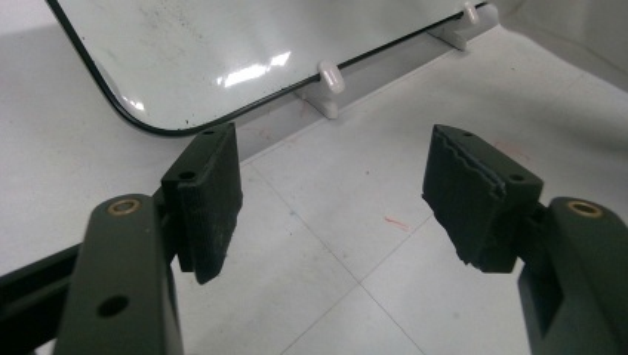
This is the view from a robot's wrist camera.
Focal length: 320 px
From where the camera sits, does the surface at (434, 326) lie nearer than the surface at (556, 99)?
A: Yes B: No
A
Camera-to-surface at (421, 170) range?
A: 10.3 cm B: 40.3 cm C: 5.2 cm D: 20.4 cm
D
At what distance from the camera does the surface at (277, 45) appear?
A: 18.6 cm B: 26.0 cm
A
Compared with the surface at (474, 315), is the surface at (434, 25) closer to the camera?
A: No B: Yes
A
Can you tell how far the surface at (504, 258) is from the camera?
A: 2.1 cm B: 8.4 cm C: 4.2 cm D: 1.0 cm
B
